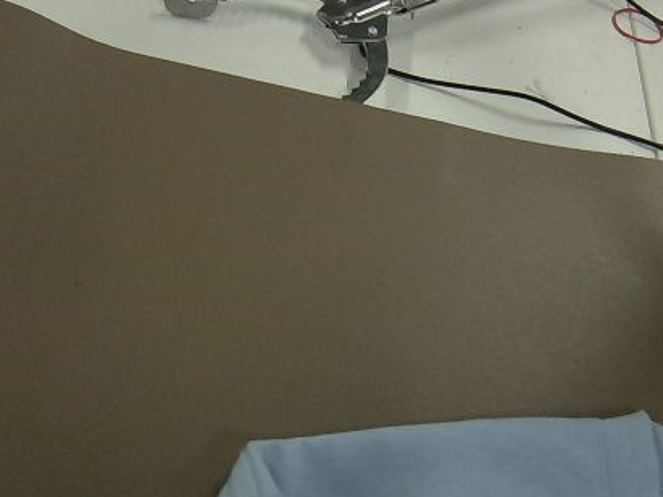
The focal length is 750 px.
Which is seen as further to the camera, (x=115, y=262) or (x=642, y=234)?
(x=642, y=234)

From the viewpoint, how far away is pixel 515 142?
0.322 meters

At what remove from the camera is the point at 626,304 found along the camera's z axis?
0.278 metres

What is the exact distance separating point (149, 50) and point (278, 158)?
22.5cm

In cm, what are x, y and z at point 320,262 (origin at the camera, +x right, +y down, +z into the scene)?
(-0.4, 0.5, 26.8)

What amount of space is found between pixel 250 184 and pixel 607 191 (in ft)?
0.484

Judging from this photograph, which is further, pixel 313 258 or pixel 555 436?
pixel 313 258

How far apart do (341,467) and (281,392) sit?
3.0 centimetres

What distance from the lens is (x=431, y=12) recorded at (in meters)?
0.548

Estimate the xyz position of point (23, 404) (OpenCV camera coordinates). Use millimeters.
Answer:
(-90, 46, 221)

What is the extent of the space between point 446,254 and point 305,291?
0.185 feet

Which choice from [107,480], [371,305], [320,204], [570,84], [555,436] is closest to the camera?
[107,480]

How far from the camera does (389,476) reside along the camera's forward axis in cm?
22.4

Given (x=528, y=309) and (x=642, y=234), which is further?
(x=642, y=234)

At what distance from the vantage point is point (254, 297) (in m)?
0.255

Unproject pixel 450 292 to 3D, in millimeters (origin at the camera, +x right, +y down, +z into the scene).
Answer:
(43, 16, 269)

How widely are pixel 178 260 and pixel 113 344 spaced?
38 mm

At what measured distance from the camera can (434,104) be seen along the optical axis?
491mm

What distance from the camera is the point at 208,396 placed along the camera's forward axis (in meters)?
0.232

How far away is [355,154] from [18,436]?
0.161 metres

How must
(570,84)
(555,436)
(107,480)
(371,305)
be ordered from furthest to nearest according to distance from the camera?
1. (570,84)
2. (371,305)
3. (555,436)
4. (107,480)

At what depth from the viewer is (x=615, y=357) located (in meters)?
0.263

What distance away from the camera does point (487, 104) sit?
50.0 centimetres
